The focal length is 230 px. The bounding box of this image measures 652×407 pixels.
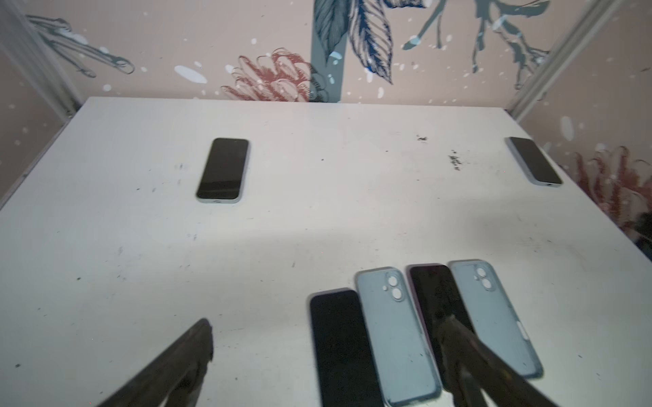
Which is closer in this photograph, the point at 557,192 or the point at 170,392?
the point at 170,392

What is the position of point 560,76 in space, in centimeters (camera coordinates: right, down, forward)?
(63.8, -30.7, 61.7)

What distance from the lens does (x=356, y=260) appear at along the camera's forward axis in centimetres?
36.6

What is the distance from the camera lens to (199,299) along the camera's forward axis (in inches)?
12.07

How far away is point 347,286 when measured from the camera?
0.34 metres

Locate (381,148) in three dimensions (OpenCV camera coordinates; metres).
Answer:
(0.131, -0.108, 0.533)

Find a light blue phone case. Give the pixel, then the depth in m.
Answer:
[223,170], 0.425 m

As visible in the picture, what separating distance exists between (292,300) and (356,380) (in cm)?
11.7

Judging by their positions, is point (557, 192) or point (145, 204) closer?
point (145, 204)

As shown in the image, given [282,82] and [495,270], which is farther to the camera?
[282,82]

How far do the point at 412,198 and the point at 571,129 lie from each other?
20.52 inches

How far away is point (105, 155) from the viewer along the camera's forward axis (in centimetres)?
42.8

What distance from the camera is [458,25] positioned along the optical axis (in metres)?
0.55

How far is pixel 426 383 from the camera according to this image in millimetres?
283

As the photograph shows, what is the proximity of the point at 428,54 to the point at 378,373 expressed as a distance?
0.66m

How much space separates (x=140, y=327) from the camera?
28.1cm

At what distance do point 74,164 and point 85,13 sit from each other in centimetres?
26.9

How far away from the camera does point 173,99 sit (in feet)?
1.80
